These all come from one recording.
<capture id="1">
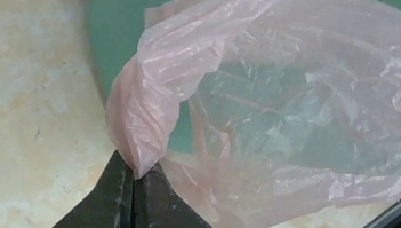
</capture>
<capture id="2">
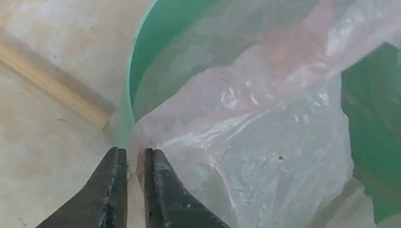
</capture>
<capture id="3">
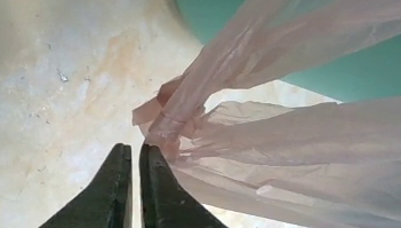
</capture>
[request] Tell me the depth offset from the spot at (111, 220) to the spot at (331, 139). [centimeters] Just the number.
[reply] 7.7
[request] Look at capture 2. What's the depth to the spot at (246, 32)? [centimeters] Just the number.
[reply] 18.2
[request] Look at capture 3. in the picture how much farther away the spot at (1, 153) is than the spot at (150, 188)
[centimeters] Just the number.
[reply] 7.5
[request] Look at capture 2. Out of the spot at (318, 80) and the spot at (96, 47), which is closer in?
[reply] spot at (318, 80)
